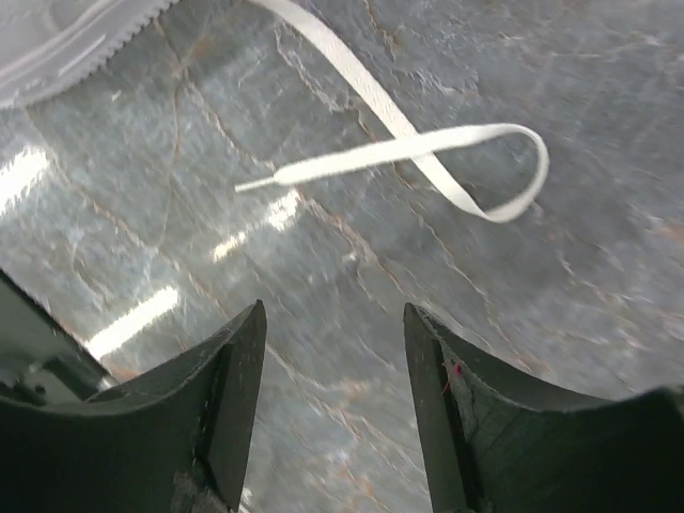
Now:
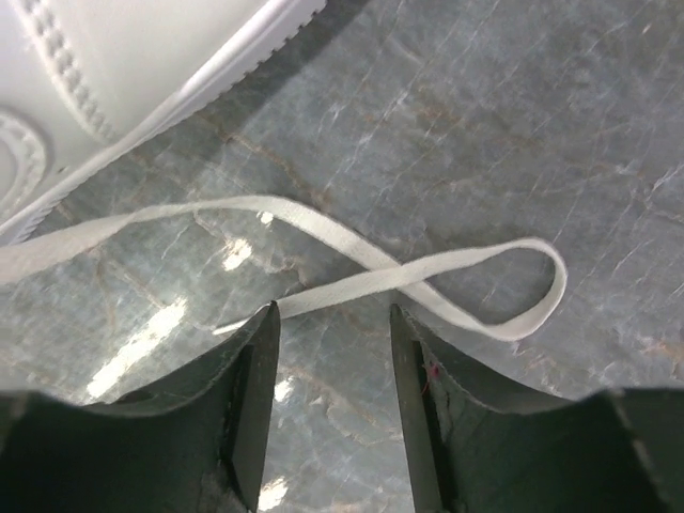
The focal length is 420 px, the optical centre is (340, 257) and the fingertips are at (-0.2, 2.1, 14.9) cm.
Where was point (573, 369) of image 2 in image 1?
[587, 244]
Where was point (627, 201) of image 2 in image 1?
[654, 73]
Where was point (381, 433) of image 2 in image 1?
[403, 299]
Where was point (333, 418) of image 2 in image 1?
[362, 278]
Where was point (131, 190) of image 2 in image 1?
[225, 12]
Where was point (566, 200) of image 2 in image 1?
[602, 66]
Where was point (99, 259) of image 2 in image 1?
[180, 80]
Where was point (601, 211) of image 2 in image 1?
[630, 80]
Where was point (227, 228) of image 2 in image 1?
[303, 59]
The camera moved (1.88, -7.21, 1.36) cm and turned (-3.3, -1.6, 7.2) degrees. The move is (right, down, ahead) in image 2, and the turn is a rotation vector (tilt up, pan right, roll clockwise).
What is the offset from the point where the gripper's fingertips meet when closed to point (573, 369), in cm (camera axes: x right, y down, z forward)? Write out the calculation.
Match in image 1: (587, 244)
Lens distortion: small
Corrected for the turn = (587, 244) rotated by (3.3, 1.6, -7.2) degrees = (599, 187)
Parallax in y = 187 - 369 = -182 px
Pixels from centre = 187 - 257 = -70 px
Depth = (focal length * move down - pixels from centre * move ahead) / parallax = (420 * (-7.21) - (-70) * 1.36) / (-182) = (-3028.2 - (-95.2)) / (-182) = -2933 / (-182) = 16.1 cm
Right of the camera ≈ 9.1 cm
Down from the camera ≈ 4.3 cm
Offset = (right, down, depth) - fingertips = (9.1, 4.3, 16.1) - (-0.2, 2.1, 14.9) = (9.3, 2.2, 1.2) cm
Would closing now pinch that exact spot? no
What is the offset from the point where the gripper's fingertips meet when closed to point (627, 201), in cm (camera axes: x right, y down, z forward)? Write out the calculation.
Match in image 1: (654, 73)
Lens distortion: small
Corrected for the turn = (654, 73) rotated by (3.3, 1.6, -7.2) degrees = (654, -2)
Parallax in y = -2 - 201 = -203 px
Pixels from centre = -2 - 257 = -259 px
Depth = (focal length * move down - pixels from centre * move ahead) / parallax = (420 * (-7.21) - (-259) * 1.36) / (-203) = (-3028.2 - (-352.24)) / (-203) = -2675.96 / (-203) = 13.2 cm
Right of the camera ≈ 9.2 cm
Down from the camera ≈ -1.8 cm
Offset = (right, down, depth) - fingertips = (9.2, -1.8, 13.2) - (-0.2, 2.1, 14.9) = (9.4, -3.9, -1.7) cm
Would closing now pinch that exact spot? no
